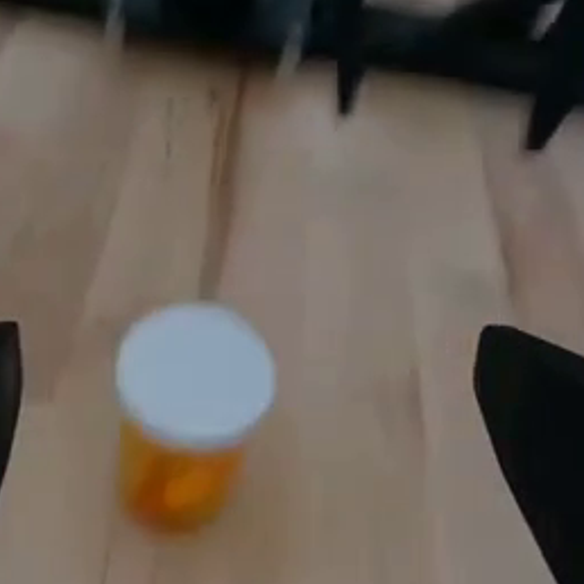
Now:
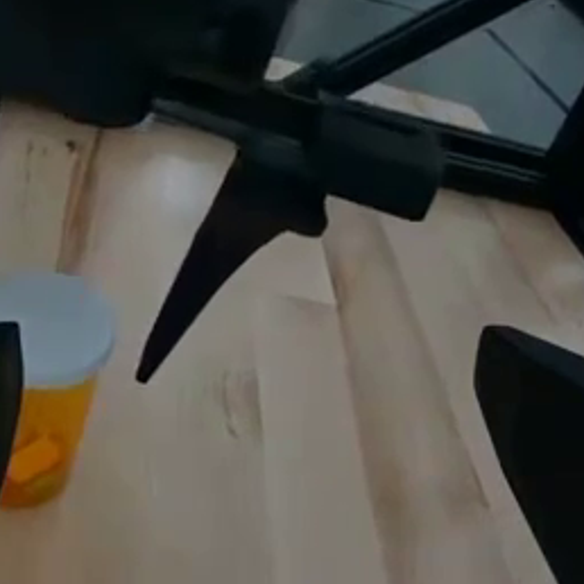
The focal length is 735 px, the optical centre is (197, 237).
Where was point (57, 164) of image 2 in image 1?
[200, 121]
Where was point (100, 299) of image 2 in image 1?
[254, 342]
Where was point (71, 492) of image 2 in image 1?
[227, 514]
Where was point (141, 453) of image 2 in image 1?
[297, 469]
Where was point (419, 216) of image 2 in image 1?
moved
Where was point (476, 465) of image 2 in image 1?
out of view
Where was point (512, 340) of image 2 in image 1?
on the gripper
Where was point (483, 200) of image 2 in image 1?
out of view
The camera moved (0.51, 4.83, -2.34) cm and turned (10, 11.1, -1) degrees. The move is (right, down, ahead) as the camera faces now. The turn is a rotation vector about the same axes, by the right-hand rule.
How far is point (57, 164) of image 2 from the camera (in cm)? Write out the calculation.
In image 1: (200, 121)
Lens distortion: small
Without the rotation = (200, 121) rotated by (-10, -11.1, 1) degrees = (57, 249)
Parallax in y = 249 − 164 = 85 px
Pixels from centre = 249 − 237 = 12 px
Depth = (focal length × move down − pixels from centre × move ahead) ÷ parallax = (735 × 4.83 − 12 × (-2.34)) ÷ 85 = (3550.05 − (-28.08)) ÷ 85 = 3578.13 ÷ 85 = 42.1 cm
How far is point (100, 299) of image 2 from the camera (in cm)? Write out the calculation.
In image 1: (254, 342)
Lens distortion: small
Without the rotation = (254, 342) rotated by (-10, -11.1, 1) degrees = (107, 479)
Parallax in y = 479 − 299 = 180 px
Pixels from centre = 479 − 237 = 242 px
Depth = (focal length × move down − pixels from centre × move ahead) ÷ parallax = (735 × 4.83 − 242 × (-2.34)) ÷ 180 = (3550.05 − (-566.28)) ÷ 180 = 4116.33 ÷ 180 = 22.9 cm
